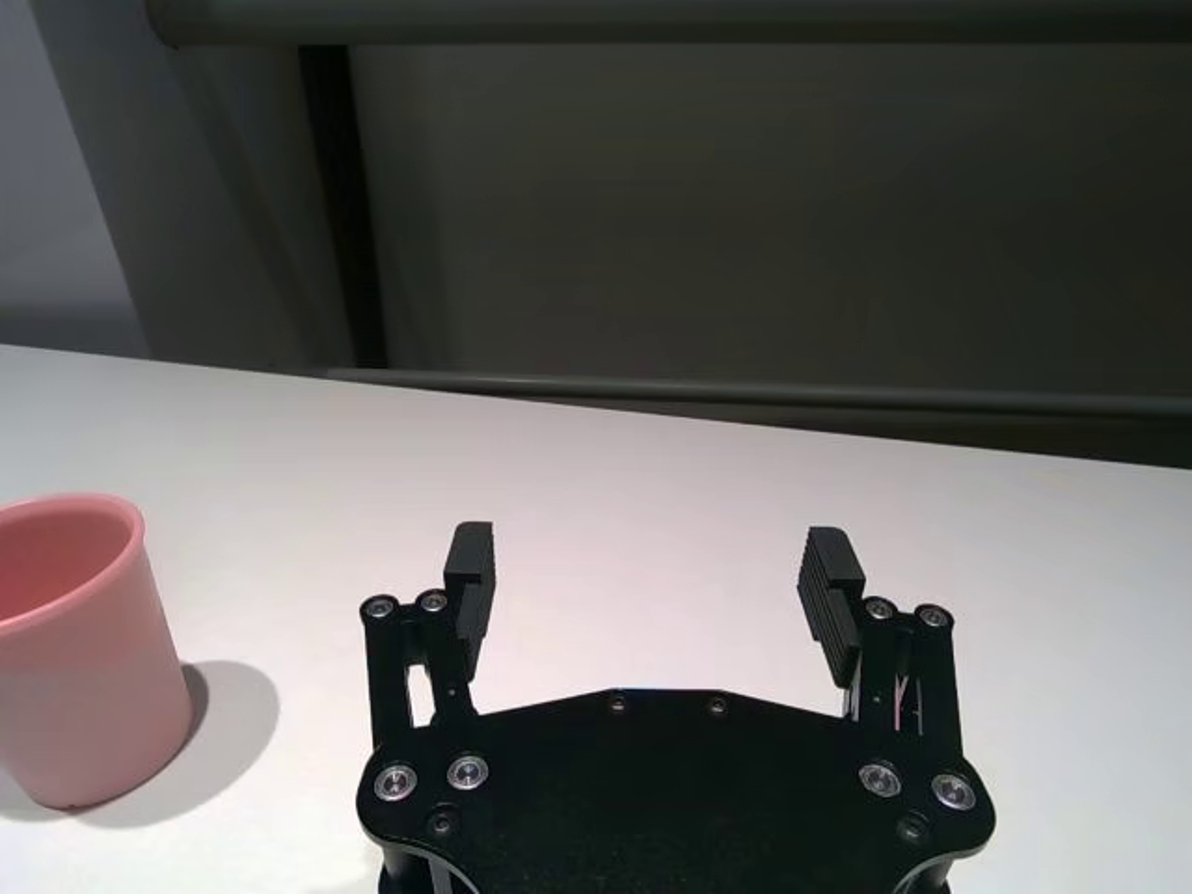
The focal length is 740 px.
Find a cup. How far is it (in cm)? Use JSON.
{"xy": [71, 643], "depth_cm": 20.5}
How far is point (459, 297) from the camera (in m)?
0.930
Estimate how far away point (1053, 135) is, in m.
0.752
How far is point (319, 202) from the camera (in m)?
0.891
